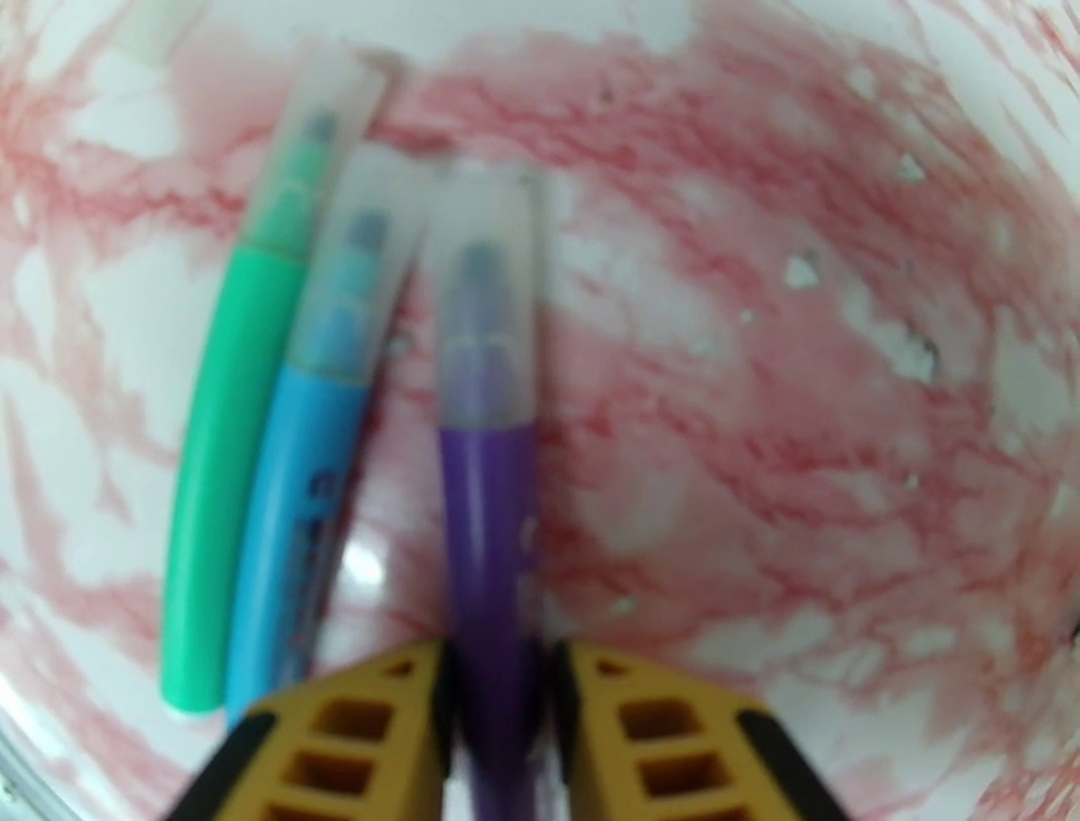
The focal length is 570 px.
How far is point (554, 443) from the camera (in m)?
0.090
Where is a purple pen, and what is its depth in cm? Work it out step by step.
Pixel: (481, 238)
Opposite edges: (444, 497), (535, 495)
Size in pixels = √((535 − 444)² + (497 − 495)²) = 91 px
Real size ≈ 1.3 cm
Depth = focal length × real size / size in pixels = 570 × 1.3 / 91 = 8.1 cm
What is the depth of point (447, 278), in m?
0.080
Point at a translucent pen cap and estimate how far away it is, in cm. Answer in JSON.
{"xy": [377, 215], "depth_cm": 8.4}
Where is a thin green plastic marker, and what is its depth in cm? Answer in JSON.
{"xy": [335, 97], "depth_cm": 8.6}
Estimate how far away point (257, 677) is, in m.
0.084
